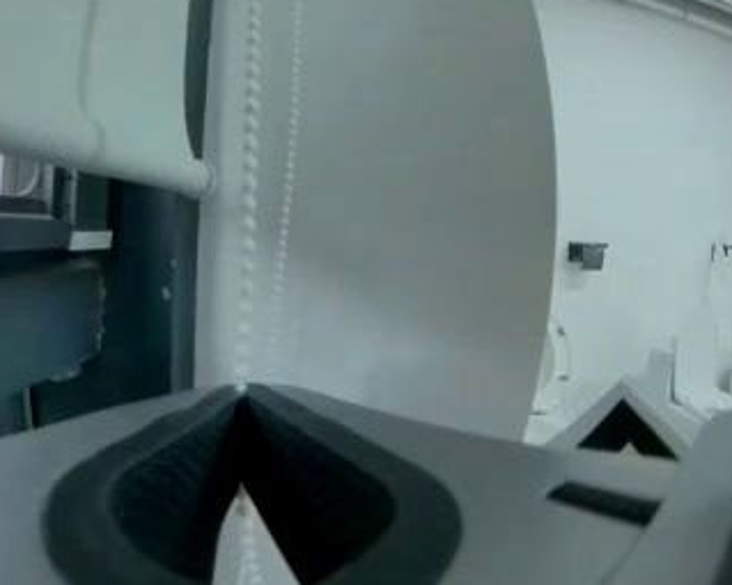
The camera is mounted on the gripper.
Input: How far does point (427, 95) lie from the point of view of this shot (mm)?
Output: 202 millimetres
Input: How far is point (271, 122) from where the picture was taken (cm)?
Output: 20.0 centimetres
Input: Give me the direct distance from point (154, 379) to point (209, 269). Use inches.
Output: 3.2 inches
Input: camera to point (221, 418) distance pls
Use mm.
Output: 97 millimetres
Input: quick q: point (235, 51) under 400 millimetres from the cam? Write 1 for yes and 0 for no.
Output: 1
